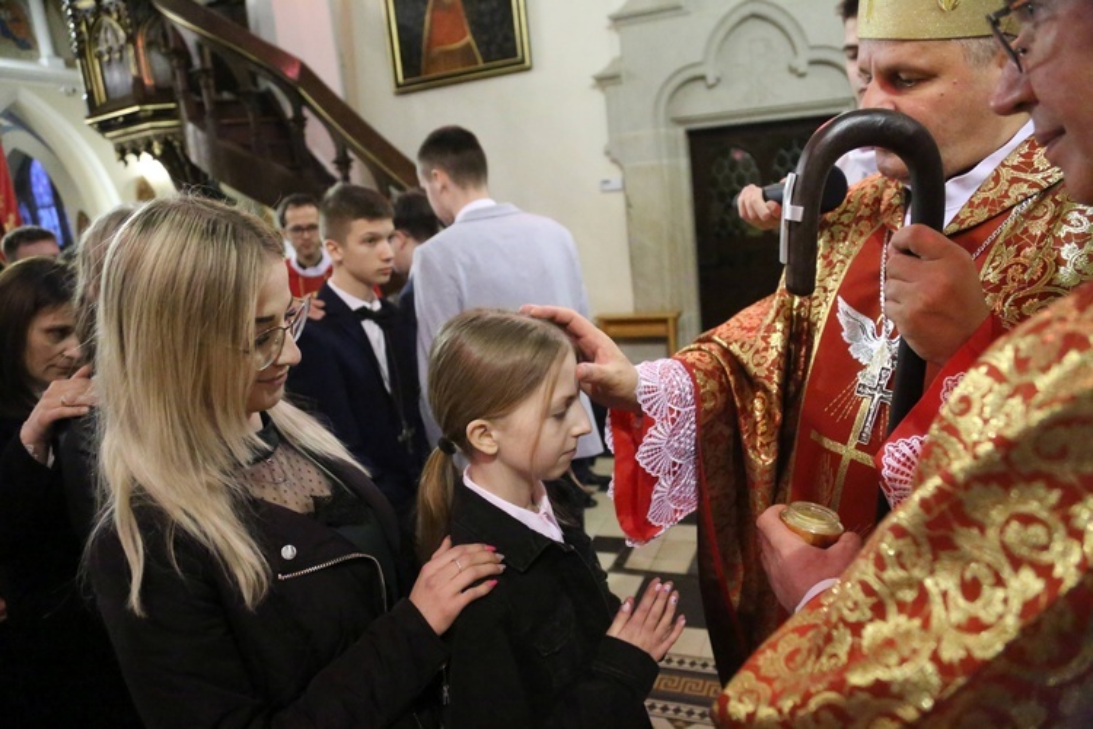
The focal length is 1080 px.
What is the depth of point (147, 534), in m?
1.039
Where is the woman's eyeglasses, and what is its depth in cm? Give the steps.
Location: (276, 334)
Opposite edges: (255, 366), (311, 299)
Apparent size = sqrt((311 - 255)^2 + (366 - 299)^2) = 87 px
Physical size ≈ 9.3 cm
Depth = focal length * physical size / apparent size = 1080 * 9.3 / 87 = 115.4 cm
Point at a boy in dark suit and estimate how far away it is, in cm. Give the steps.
Location: (363, 350)
Opposite edges: (343, 187), (407, 531)
Apparent size = sqrt((407 - 343)^2 + (531 - 187)^2) = 350 px
Physical size ≈ 70.4 cm
Depth = focal length * physical size / apparent size = 1080 * 70.4 / 350 = 217.2 cm
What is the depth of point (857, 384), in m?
1.260
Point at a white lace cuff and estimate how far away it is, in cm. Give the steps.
Location: (669, 441)
Opposite edges: (663, 360), (672, 525)
Apparent size = sqrt((672 - 663)^2 + (525 - 360)^2) = 165 px
Physical size ≈ 20.6 cm
Depth = focal length * physical size / apparent size = 1080 * 20.6 / 165 = 134.8 cm
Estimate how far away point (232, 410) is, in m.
1.121
